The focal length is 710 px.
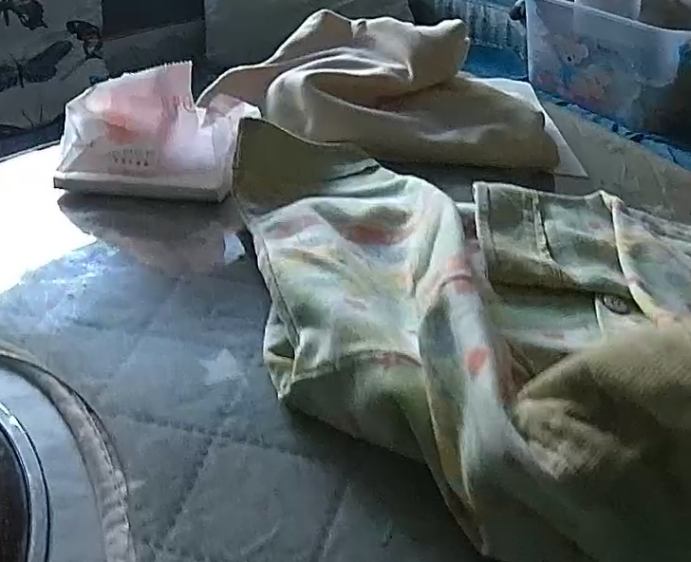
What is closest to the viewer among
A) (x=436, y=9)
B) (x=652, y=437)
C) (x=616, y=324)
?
(x=652, y=437)

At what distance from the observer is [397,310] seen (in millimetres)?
285

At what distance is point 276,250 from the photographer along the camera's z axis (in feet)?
1.063

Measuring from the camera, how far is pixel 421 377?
23.6cm

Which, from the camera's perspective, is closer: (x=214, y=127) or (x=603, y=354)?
(x=603, y=354)

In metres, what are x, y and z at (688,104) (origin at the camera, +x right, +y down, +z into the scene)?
(0.793, -0.438, 1.481)

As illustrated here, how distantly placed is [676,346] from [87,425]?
22.5 centimetres

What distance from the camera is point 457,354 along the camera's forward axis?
8.29 inches

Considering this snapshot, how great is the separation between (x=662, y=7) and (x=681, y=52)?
6.16 inches

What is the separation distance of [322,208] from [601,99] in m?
1.360

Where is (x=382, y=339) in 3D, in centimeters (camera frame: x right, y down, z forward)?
(1.4, 2.1, 25.5)

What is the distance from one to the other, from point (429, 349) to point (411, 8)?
200.4 cm

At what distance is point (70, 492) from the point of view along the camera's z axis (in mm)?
239

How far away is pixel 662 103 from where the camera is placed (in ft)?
4.696

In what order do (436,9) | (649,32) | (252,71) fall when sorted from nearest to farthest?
1. (252,71)
2. (649,32)
3. (436,9)

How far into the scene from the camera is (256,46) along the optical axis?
1851 millimetres

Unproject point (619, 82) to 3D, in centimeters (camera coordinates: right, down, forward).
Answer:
(61.4, -46.6, 147.4)

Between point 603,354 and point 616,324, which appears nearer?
point 603,354

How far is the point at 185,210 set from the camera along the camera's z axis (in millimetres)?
427

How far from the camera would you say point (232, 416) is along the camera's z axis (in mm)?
273

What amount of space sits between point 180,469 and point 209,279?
0.430 ft

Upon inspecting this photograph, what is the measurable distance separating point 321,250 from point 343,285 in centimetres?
3.5
